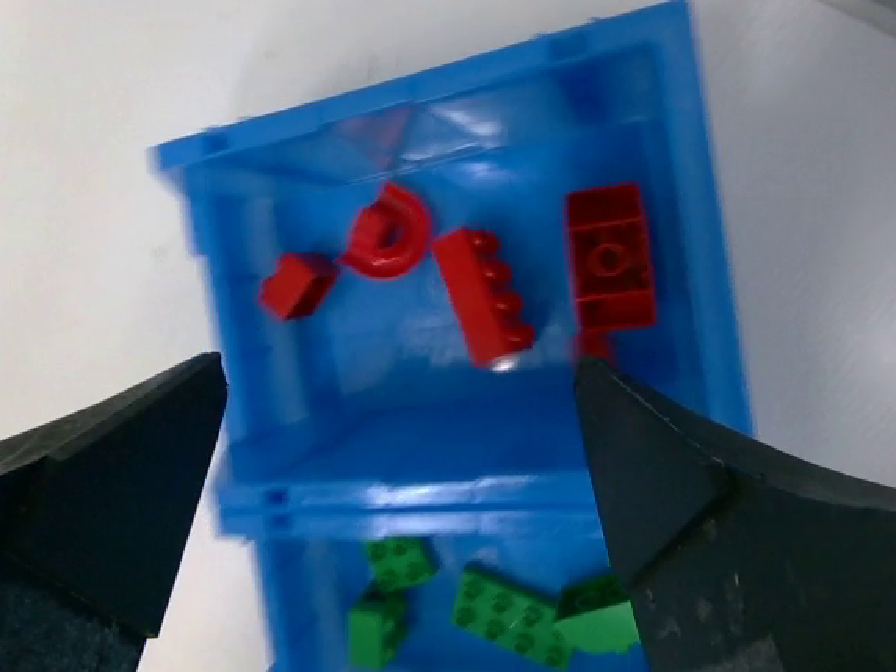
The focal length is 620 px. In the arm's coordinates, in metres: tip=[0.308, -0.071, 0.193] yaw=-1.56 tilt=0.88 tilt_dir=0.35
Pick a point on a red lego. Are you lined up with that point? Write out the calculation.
Red lego: at (486, 304)
Where the gripper would land, going straight down: (543, 314)
Gap right in the image ≈ -0.020 m
Gap up in the image ≈ 0.006 m
Image right, in the arm's axes = (cos(yaw), sin(yaw)) = (cos(-1.56), sin(-1.56)) = (0.011, -1.000)
Image up, in the arm's axes = (-sin(yaw), cos(yaw)) = (1.000, 0.011)
Move = gap right * image right + gap up * image up = -0.020 * (0.011, -1.000) + 0.006 * (1.000, 0.011) = (0.006, 0.020) m
New position = tip + move = (0.308, -0.071) + (0.006, 0.020) = (0.314, -0.051) m
Length of the move = sqrt(0.006^2 + 0.020^2) = 0.021 m
Lined up (within 0.02 m)? 0.021 >= 0.02, so no
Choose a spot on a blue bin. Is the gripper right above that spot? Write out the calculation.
Blue bin: at (367, 429)
Where the gripper would land, going straight down: (543, 314)
Gap right in the image ≈ -0.079 m
Gap up in the image ≈ -0.056 m
Image right, in the arm's axes = (cos(yaw), sin(yaw)) = (cos(-1.56), sin(-1.56)) = (0.011, -1.000)
Image up, in the arm's axes = (-sin(yaw), cos(yaw)) = (1.000, 0.011)
Move = gap right * image right + gap up * image up = -0.079 * (0.011, -1.000) + (-0.056) * (1.000, 0.011) = (-0.057, 0.078) m
New position = tip + move = (0.308, -0.071) + (-0.057, 0.078) = (0.251, 0.007) m
Length of the move = sqrt((-0.057)^2 + 0.078^2) = 0.097 m
Lined up (within 0.02 m)? 0.097 >= 0.02, so no
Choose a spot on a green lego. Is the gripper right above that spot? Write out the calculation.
Green lego: at (401, 563)
Where the gripper would land, going straight down: (543, 314)
Gap right in the image ≈ -0.073 m
Gap up in the image ≈ -0.137 m
Image right, in the arm's axes = (cos(yaw), sin(yaw)) = (cos(-1.56), sin(-1.56)) = (0.011, -1.000)
Image up, in the arm's axes = (-sin(yaw), cos(yaw)) = (1.000, 0.011)
Move = gap right * image right + gap up * image up = -0.073 * (0.011, -1.000) + (-0.137) * (1.000, 0.011) = (-0.138, 0.071) m
New position = tip + move = (0.308, -0.071) + (-0.138, 0.071) = (0.170, 0.000) m
Length of the move = sqrt((-0.138)^2 + 0.071^2) = 0.155 m
Lined up (within 0.02 m)? 0.155 >= 0.02, so no
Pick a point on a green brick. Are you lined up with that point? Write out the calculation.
Green brick: at (378, 627)
Where the gripper would land, going straight down: (543, 314)
Gap right in the image ≈ -0.078 m
Gap up in the image ≈ -0.163 m
Image right, in the arm's axes = (cos(yaw), sin(yaw)) = (cos(-1.56), sin(-1.56)) = (0.011, -1.000)
Image up, in the arm's axes = (-sin(yaw), cos(yaw)) = (1.000, 0.011)
Move = gap right * image right + gap up * image up = -0.078 * (0.011, -1.000) + (-0.163) * (1.000, 0.011) = (-0.164, 0.076) m
New position = tip + move = (0.308, -0.071) + (-0.164, 0.076) = (0.144, 0.005) m
Length of the move = sqrt((-0.164)^2 + 0.076^2) = 0.181 m
Lined up (within 0.02 m)? 0.181 >= 0.02, so no
